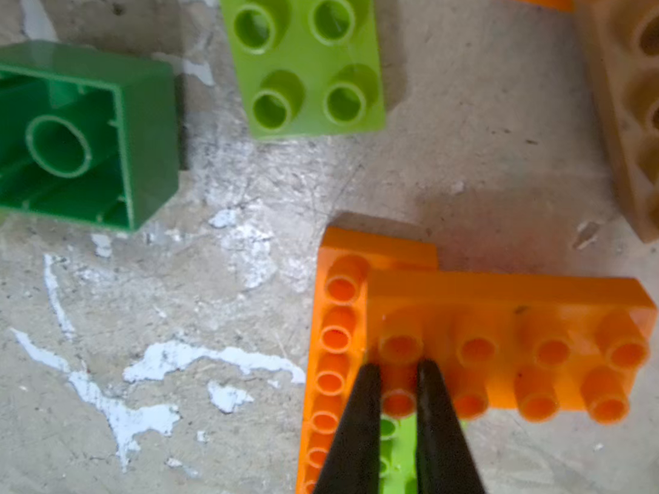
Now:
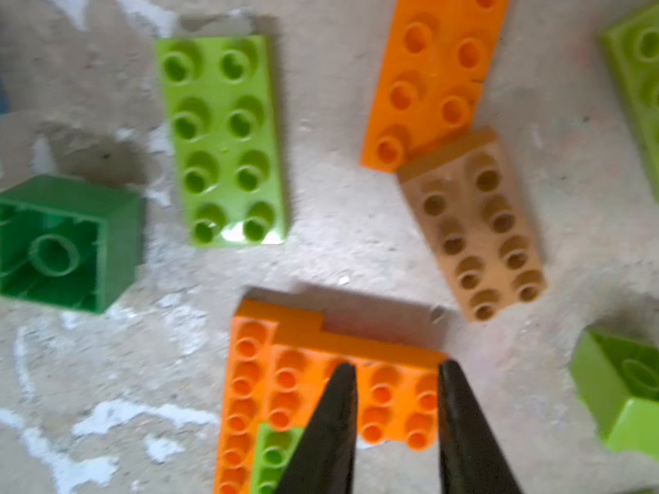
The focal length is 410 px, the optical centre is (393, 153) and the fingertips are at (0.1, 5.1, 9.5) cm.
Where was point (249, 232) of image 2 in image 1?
[336, 108]
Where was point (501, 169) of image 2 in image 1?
out of view
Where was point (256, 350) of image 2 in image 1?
[352, 292]
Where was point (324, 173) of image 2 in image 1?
[435, 24]
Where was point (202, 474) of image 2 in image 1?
[277, 426]
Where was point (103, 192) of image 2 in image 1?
[118, 59]
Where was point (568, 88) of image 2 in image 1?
out of view
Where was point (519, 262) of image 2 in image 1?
out of view
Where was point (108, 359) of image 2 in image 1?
[154, 294]
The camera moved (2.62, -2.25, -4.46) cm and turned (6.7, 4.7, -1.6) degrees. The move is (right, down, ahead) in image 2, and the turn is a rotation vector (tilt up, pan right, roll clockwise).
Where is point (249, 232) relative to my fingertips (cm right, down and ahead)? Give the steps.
Same point in image 1: (336, 108)
Lens distortion: small, but non-square pixels can throw off triangulation
Estimated depth ~ 13.1 cm
Right of the camera = (x - centre x) * depth / focal length = (249 - 393) * 13.1 / 410 = -4.6 cm
Down from the camera = (y - centre y) * depth / focal length = (232 - 153) * 13.1 / 410 = 2.5 cm
From the fingertips = (right, down, depth) - fingertips = (-4.6, 2.5, 13.1) - (0.1, 5.1, 9.5) = (-4.7, -2.6, 3.6) cm
Between the fingers? no
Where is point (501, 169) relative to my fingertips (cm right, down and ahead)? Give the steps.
Same point in image 1: out of view, so can't triangulate
Estimated depth ~ 11.4 cm
Right of the camera = (x - centre x) * depth / focal length = (501 - 393) * 11.4 / 410 = 3.0 cm
Down from the camera = (y - centre y) * depth / focal length = (169 - 153) * 11.4 / 410 = 0.4 cm
From the fingertips = (right, down, depth) - fingertips = (3.0, 0.4, 11.4) - (0.1, 5.1, 9.5) = (2.9, -4.7, 1.9) cm
Between the fingers? no
